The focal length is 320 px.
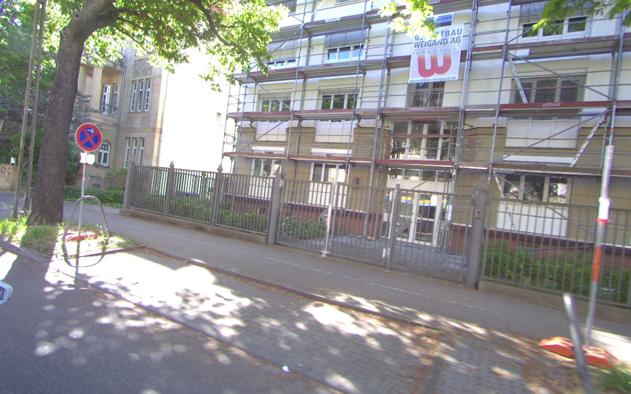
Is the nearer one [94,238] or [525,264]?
[525,264]

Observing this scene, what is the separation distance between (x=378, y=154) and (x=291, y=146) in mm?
4738

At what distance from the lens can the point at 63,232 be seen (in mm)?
7575

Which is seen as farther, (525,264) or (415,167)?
(415,167)

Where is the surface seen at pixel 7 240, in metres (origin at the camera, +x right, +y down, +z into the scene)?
(-6.35, 0.69, 6.65)

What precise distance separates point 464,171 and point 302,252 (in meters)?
7.32

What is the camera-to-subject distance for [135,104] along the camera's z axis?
23135 mm

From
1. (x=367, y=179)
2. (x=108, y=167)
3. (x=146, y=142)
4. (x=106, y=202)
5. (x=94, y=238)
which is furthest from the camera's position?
(x=108, y=167)

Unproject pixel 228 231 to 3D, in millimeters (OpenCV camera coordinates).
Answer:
(-2805, 778, 10295)

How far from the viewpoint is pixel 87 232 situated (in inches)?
315

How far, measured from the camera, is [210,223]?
1090 centimetres

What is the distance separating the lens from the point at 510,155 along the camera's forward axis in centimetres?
1191

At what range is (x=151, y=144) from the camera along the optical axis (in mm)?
22054

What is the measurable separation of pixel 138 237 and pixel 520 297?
9026 millimetres

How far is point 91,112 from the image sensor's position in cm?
2102

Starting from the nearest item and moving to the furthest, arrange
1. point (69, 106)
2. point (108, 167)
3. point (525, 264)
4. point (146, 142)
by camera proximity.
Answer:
point (525, 264) → point (69, 106) → point (146, 142) → point (108, 167)

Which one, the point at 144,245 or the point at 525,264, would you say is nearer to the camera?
the point at 525,264

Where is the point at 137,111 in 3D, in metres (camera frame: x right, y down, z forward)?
(-12.83, -6.54, 23.24)

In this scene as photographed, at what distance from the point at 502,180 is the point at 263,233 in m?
8.92

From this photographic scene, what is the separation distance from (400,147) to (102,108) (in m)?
24.0

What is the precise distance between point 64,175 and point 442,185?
12714 millimetres

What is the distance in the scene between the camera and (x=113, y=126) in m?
23.8

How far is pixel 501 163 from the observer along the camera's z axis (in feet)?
39.4
